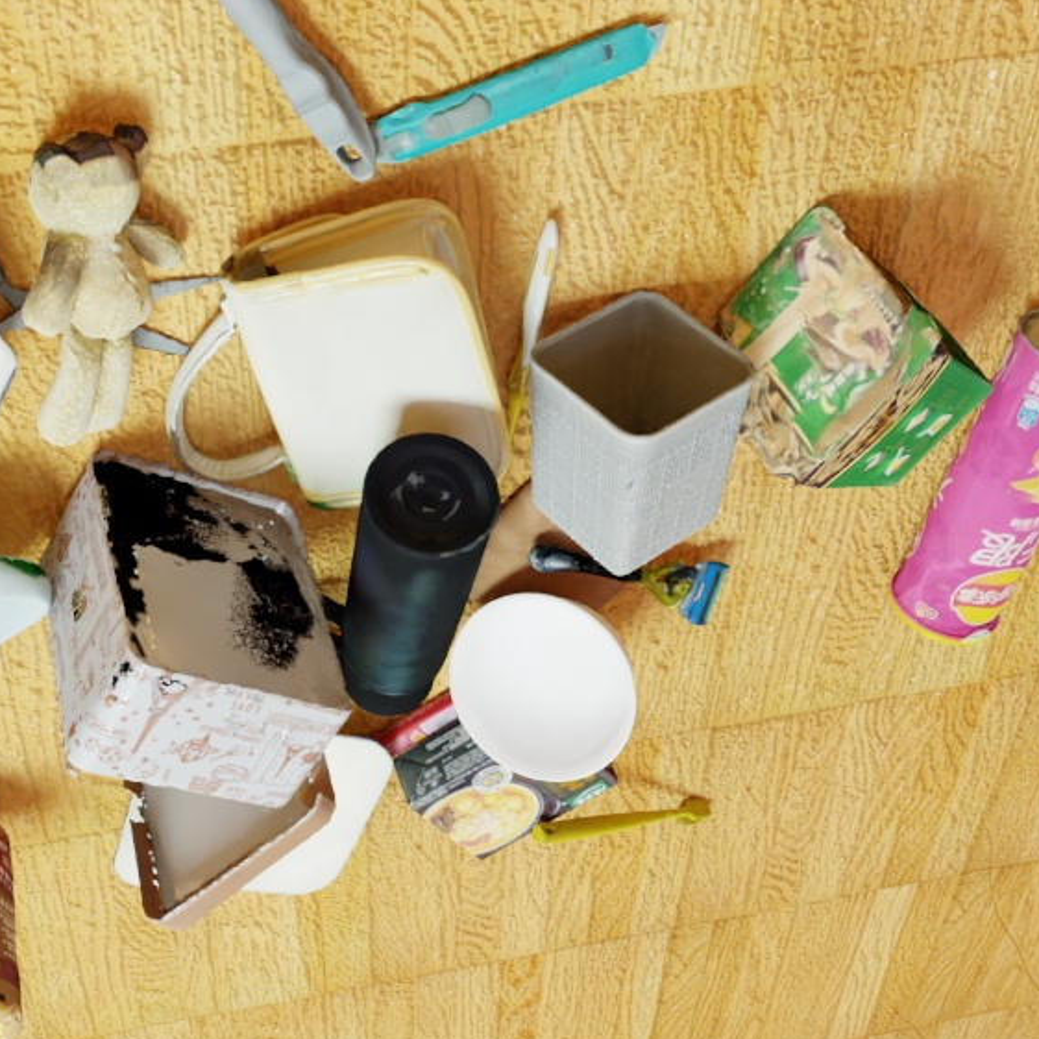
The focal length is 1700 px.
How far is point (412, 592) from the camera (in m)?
0.895
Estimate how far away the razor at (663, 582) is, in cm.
102.4
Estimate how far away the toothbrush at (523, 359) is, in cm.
91.9
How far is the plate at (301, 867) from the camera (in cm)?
111.4
